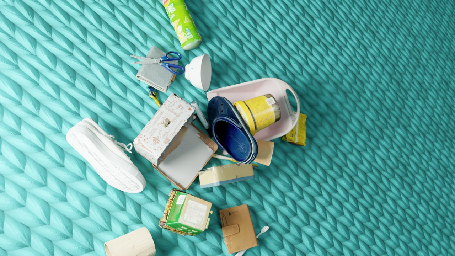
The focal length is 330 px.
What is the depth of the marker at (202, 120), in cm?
103.5
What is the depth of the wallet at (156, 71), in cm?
100.1
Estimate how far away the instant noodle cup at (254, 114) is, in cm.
101.5
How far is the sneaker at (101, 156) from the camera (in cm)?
86.2
